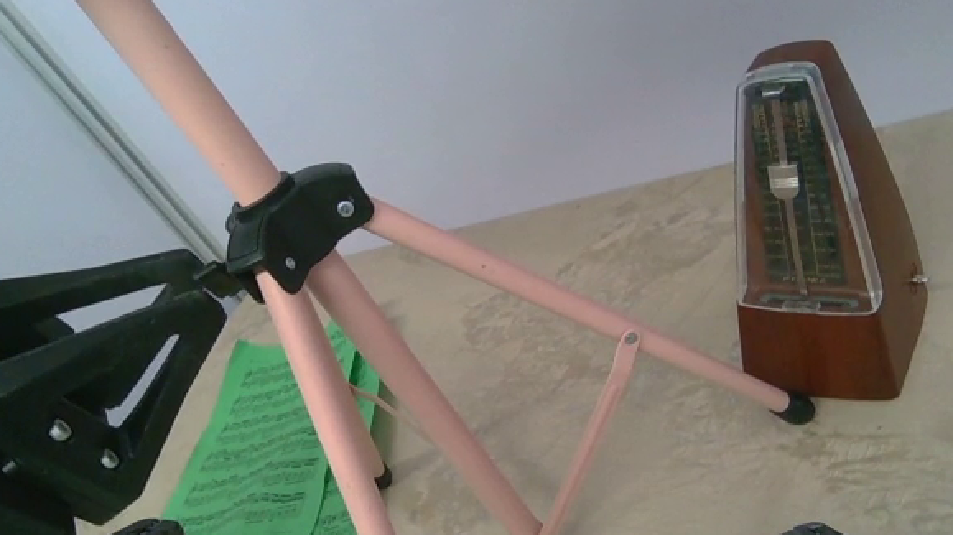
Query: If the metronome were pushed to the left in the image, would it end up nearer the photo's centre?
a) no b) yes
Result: b
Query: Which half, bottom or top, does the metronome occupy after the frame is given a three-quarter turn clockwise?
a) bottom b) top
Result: b
